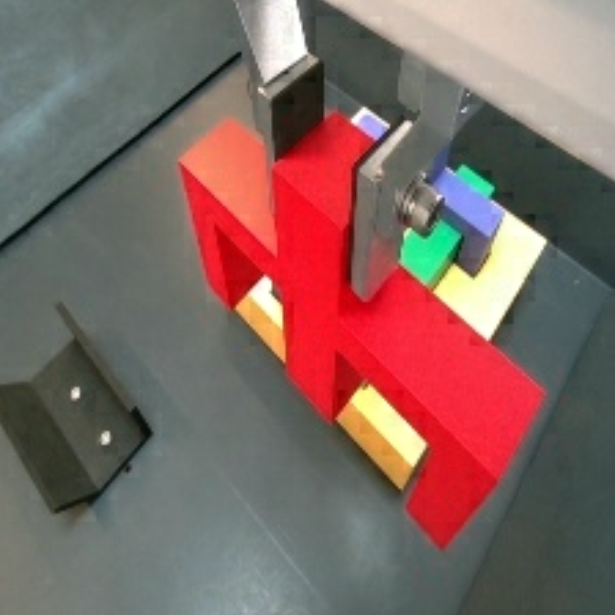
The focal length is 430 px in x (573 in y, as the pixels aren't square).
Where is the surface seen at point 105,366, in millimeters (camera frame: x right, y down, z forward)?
(-176, 39, 371)

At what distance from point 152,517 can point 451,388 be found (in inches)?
12.19

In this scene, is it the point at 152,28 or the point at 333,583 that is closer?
the point at 333,583

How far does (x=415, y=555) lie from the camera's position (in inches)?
13.79

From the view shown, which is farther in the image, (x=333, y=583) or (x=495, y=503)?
(x=495, y=503)

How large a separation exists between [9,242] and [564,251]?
0.636m

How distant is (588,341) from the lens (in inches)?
16.84

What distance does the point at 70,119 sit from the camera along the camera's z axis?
1.714 ft

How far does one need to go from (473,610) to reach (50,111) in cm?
58.8

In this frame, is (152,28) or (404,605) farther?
(152,28)

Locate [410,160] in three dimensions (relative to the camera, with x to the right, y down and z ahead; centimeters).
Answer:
(2.7, -2.9, 11.4)

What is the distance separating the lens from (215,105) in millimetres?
592

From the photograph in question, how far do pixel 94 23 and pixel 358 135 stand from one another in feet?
1.733

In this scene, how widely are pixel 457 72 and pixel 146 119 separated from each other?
22.39 inches

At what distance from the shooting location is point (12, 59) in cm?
49.1

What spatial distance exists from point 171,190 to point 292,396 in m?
0.256

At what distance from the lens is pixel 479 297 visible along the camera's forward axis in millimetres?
393

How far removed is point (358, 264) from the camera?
136 mm

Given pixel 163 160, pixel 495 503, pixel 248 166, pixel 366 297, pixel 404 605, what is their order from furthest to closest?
pixel 163 160 > pixel 495 503 > pixel 404 605 > pixel 248 166 > pixel 366 297

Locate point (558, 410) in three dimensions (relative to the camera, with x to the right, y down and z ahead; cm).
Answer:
(23.4, 7.2, 39.4)

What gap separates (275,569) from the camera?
0.347m

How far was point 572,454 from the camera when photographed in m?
0.354

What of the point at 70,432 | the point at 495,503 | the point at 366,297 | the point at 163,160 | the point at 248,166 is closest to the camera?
the point at 366,297
